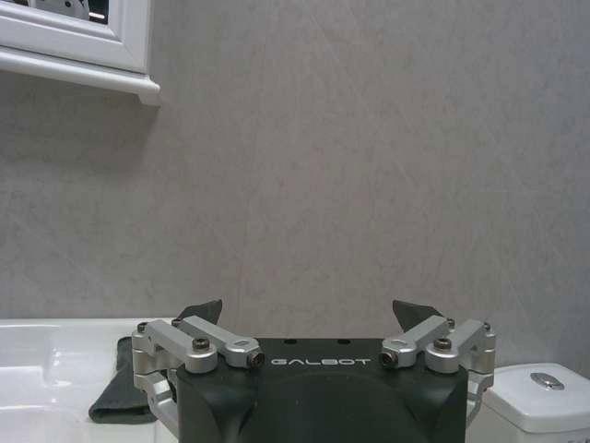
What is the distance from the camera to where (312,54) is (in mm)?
641

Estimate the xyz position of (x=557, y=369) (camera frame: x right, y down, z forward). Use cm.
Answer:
(70.1, 38.4, 93.2)

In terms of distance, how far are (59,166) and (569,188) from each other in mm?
1110

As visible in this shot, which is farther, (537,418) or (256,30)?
(537,418)

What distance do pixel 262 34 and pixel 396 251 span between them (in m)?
0.49

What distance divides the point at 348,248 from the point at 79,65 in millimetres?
535

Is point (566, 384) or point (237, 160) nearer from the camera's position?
point (237, 160)

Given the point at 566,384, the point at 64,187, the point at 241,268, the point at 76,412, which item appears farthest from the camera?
the point at 566,384

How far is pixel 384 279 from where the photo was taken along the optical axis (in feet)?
2.52

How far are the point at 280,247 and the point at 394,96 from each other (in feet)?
1.21

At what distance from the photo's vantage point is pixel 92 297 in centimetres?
59.2

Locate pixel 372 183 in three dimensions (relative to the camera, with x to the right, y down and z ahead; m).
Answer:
(0.165, -0.081, 0.720)

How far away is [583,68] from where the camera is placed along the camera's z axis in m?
0.84

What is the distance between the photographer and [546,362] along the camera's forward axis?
976 millimetres

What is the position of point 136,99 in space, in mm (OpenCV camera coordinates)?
(-243, -197, 566)

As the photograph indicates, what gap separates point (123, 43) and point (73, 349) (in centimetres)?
45.9

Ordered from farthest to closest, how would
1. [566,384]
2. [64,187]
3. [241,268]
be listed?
[566,384] > [241,268] > [64,187]

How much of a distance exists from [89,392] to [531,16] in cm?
110.0

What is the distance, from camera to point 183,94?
587 mm

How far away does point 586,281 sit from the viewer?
971 millimetres

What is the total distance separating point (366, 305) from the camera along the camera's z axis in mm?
763

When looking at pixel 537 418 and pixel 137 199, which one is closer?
pixel 137 199

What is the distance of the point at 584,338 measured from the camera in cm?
100.8
